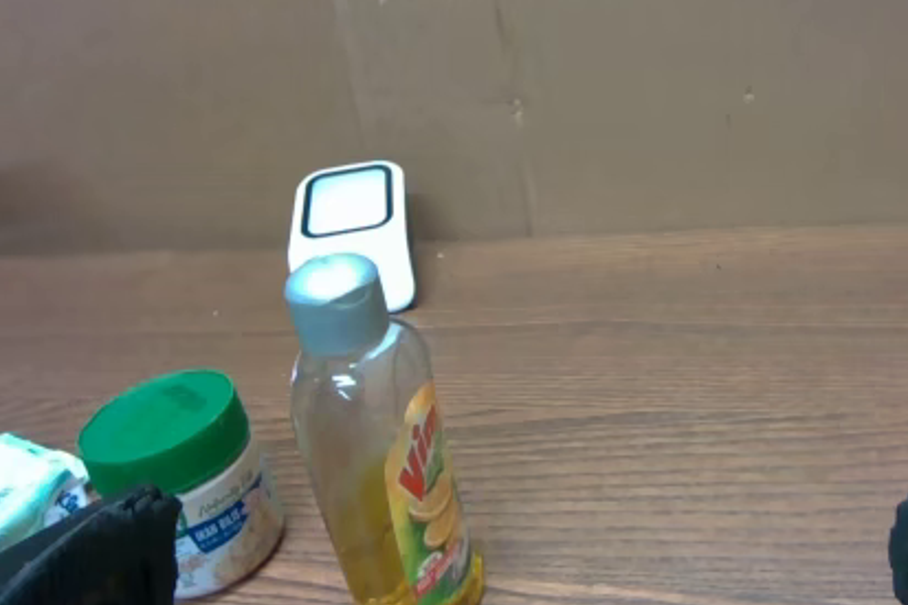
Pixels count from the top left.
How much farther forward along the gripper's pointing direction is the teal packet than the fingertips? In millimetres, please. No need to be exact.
172 millimetres
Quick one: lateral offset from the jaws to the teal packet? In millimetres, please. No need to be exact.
244 millimetres left
